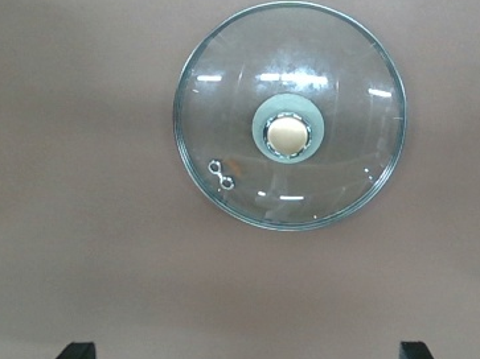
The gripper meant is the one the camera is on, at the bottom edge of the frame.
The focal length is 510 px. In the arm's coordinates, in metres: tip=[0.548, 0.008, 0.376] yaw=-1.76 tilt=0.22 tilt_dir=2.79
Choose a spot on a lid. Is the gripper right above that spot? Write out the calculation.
Lid: pixel (291, 107)
Going straight down, the gripper lands at: (282, 122)
Offset right in the image ≈ 0.008 m
Offset up in the image ≈ 0.010 m
Image right, in the arm's axes = (cos(yaw), sin(yaw)) = (cos(-1.76), sin(-1.76)) = (-0.188, -0.982)
Image up, in the arm's axes = (-sin(yaw), cos(yaw)) = (0.982, -0.188)
Move = offset right · image right + offset up · image up = 0.008 · (-0.188, -0.982) + 0.010 · (0.982, -0.188) = (0.008, -0.010) m
New position = tip + move = (0.548, 0.008) + (0.008, -0.010) = (0.556, -0.002) m
Length of the move = √(0.008² + (-0.010)²) = 0.013 m
Lined up (within 0.02 m)? 0.013 < 0.02, so yes
